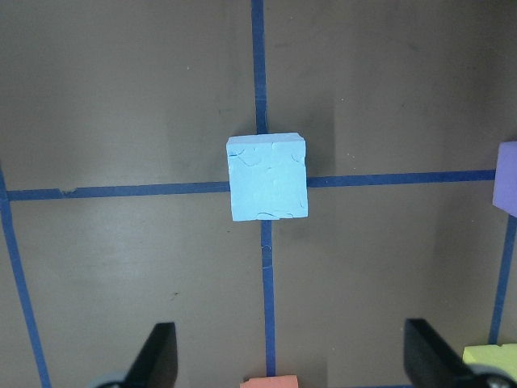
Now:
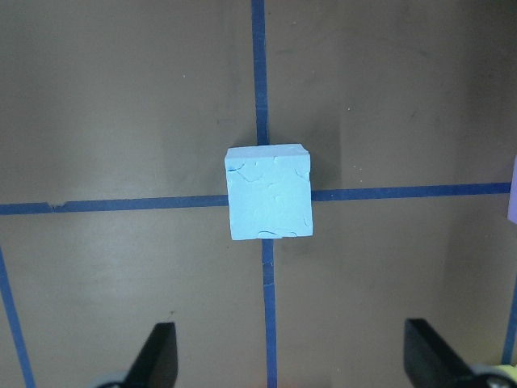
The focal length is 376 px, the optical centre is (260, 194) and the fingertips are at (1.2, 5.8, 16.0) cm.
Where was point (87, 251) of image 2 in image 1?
[96, 235]
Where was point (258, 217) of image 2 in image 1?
[257, 199]
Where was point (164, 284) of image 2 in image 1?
[168, 267]
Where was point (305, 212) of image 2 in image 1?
[301, 195]
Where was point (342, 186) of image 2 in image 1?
[336, 173]
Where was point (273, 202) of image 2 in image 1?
[271, 186]
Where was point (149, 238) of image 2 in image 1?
[155, 222]
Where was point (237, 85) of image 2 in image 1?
[238, 77]
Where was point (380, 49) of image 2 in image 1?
[371, 43]
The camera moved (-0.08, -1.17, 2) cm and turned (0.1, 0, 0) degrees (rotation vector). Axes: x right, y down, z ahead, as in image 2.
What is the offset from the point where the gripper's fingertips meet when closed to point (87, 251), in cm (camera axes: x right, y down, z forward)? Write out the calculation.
Match in image 1: (96, 235)
Lens distortion: small
With the camera's turn undone = (96, 235) rotated by (-0.1, 0, 0) degrees = (96, 236)
Disparity in y = 236 - 251 = -15 px
Pixels from centre = 236 - 194 = 42 px
Depth = (focal length * move down - pixels from centre * move ahead) / disparity = (376 * (-1.17) - 42 * 2) / (-15) = (-439.92 - 84) / (-15) = -523.92 / (-15) = 34.9 cm
Right of the camera = (x - centre x) * depth / focal length = (87 - 260) * 34.9 / 376 = -16.1 cm
Down from the camera = (y - centre y) * depth / focal length = (251 - 194) * 34.9 / 376 = 5.3 cm
Offset = (right, down, depth) - fingertips = (-16.1, 5.3, 34.9) - (1.2, 5.8, 16.0) = (-17.3, -0.5, 18.9) cm
Is that point where the fingertips would close? no
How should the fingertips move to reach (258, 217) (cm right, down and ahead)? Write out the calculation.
Match in image 1: (257, 199)
Lens distortion: small
With the camera's turn undone = (257, 199) rotated by (-0.1, 0, 0) degrees = (257, 200)
Disparity in y = 200 - 217 = -17 px
Pixels from centre = 200 - 194 = 6 px
Depth = (focal length * move down - pixels from centre * move ahead) / disparity = (376 * (-1.17) - 6 * 2) / (-17) = (-439.92 - 12) / (-17) = -451.92 / (-17) = 26.6 cm
Right of the camera = (x - centre x) * depth / focal length = (258 - 260) * 26.6 / 376 = -0.1 cm
Down from the camera = (y - centre y) * depth / focal length = (217 - 194) * 26.6 / 376 = 1.6 cm
Offset = (right, down, depth) - fingertips = (-0.1, 1.6, 26.6) - (1.2, 5.8, 16.0) = (-1.3, -4.2, 10.6) cm
Is that point where the fingertips would close? no
